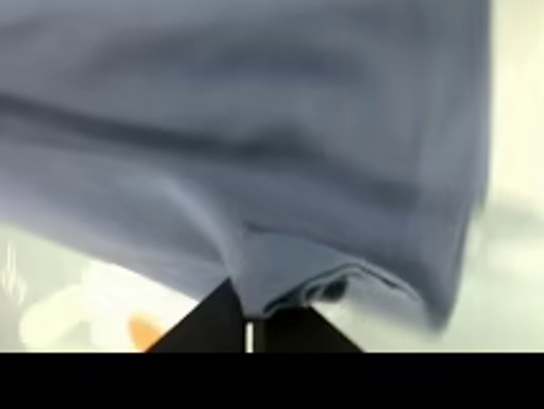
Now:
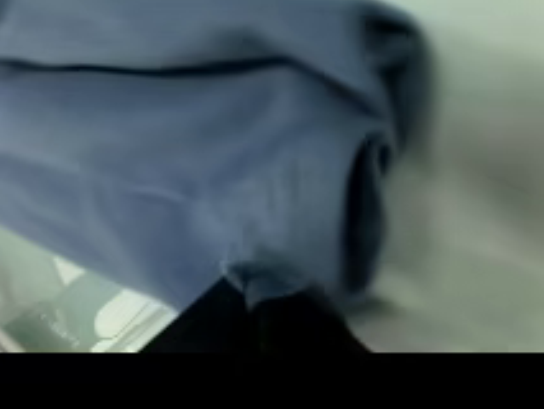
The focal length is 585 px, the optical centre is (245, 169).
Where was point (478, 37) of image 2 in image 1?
out of view
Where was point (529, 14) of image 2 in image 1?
out of view
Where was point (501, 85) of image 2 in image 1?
out of view
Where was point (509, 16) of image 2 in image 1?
out of view
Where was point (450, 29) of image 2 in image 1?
out of view
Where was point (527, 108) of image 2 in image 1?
out of view
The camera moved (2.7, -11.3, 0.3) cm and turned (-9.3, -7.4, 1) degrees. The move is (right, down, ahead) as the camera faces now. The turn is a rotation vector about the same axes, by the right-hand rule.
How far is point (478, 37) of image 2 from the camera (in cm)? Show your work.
In image 1: out of view, so can't triangulate
Estimated depth ≈ 12.4 cm
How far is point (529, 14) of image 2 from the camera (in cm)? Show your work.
In image 1: out of view, so can't triangulate
Estimated depth ≈ 11.5 cm
